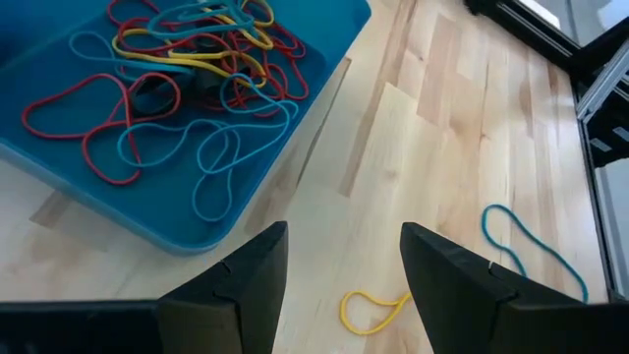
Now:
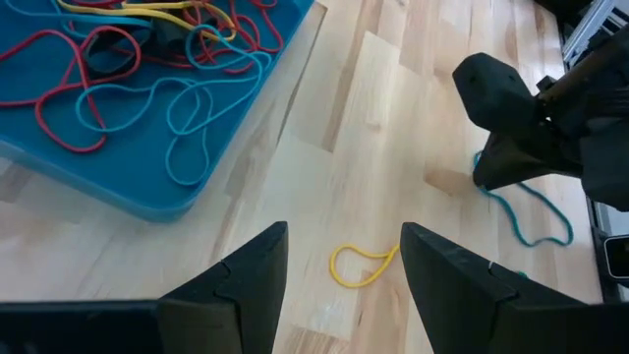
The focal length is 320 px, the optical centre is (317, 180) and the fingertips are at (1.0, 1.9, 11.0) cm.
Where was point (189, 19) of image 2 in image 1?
[226, 67]
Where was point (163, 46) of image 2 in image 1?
[201, 91]
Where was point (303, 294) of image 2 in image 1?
[312, 337]
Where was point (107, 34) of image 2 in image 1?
[153, 79]
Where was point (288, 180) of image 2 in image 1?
[305, 222]
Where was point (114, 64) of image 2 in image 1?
[156, 105]
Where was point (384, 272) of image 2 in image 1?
[393, 321]
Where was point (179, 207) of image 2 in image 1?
[202, 244]
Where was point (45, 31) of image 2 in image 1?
[100, 75]
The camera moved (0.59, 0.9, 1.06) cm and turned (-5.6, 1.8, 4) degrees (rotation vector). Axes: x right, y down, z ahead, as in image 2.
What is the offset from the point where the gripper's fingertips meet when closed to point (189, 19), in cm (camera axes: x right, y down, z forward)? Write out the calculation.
Match in image 1: (226, 67)
Lens distortion: small, but the shift is too small to rely on once the turn is undone
Depth ≈ 22.6 cm
Right of the camera ≈ -9.2 cm
Down from the camera ≈ -11.5 cm
From the fingertips = (right, down, depth) − fingertips = (-9.2, -11.5, 22.6) − (1.0, 1.9, 11.0) = (-10.2, -13.4, 11.6) cm
Between the fingers? no
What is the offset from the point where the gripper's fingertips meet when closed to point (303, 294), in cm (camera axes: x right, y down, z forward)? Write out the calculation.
Match in image 1: (312, 337)
Lens distortion: small
Corrected for the turn = (312, 337) rotated by (5.6, -1.8, -4) degrees = (312, 300)
Shift in x = 312 − 303 = 9 px, too small to triangulate
Depth ≈ 20.9 cm
Right of the camera = (x − centre x) × depth / focal length = (303 − 317) × 20.9 / 320 = -0.9 cm
Down from the camera = (y − centre y) × depth / focal length = (294 − 180) × 20.9 / 320 = 7.4 cm
From the fingertips = (right, down, depth) − fingertips = (-0.9, 7.4, 20.9) − (1.0, 1.9, 11.0) = (-1.9, 5.5, 9.9) cm
Between the fingers? no
